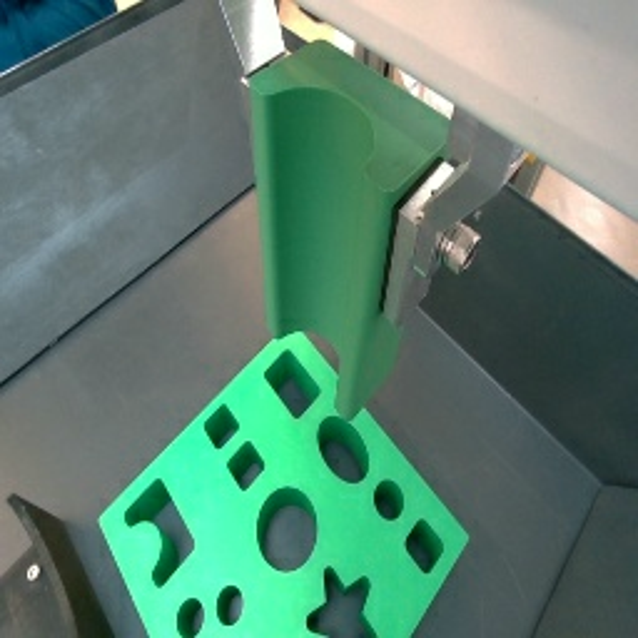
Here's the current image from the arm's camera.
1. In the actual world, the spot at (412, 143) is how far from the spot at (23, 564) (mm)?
~452 millimetres.
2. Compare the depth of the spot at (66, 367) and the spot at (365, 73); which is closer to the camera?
The spot at (365, 73).
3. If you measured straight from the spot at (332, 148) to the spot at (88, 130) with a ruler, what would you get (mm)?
~464 millimetres.
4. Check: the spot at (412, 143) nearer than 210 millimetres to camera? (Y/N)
Y.
